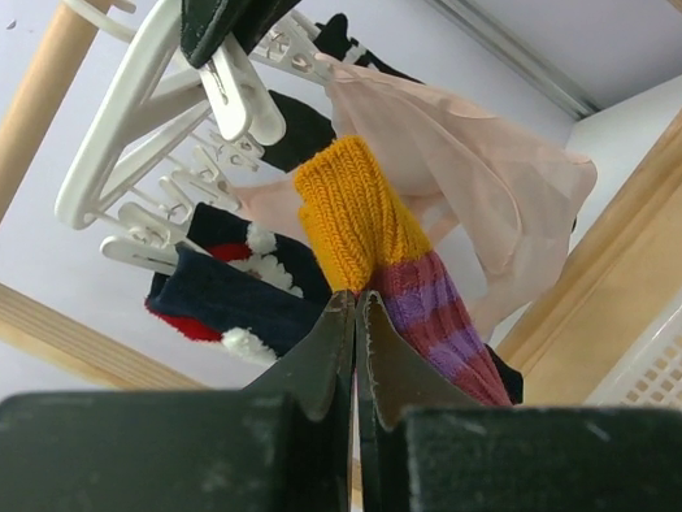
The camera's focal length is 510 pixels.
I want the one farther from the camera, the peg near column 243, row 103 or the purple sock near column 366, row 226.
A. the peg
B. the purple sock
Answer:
A
